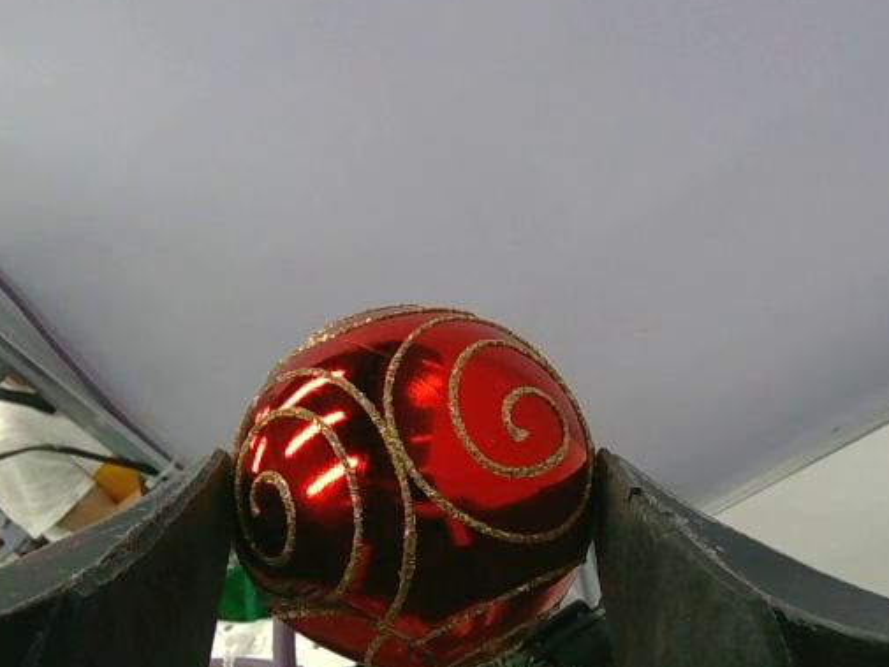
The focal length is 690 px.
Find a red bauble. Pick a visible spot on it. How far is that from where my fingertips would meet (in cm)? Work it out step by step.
Where the fingertips would meet: pixel (419, 469), depth ≈ 14.9 cm
Red bauble: pixel (414, 453), depth ≈ 11.5 cm
Ahead = object depth - fingertip depth = 11.5 - 14.9 = -3.4 cm
Right of the fingertips ≈ 0.0 cm
Down from the fingertips ≈ -0.7 cm
Distance = sqrt(ahead^2 + right^2 + down^2) = sqrt((-3.4)^2 + 0.0^2 + (-0.7)^2) = 3.5 cm
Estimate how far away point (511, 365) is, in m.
0.129
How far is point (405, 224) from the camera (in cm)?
59.7
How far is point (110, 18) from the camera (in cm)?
51.4
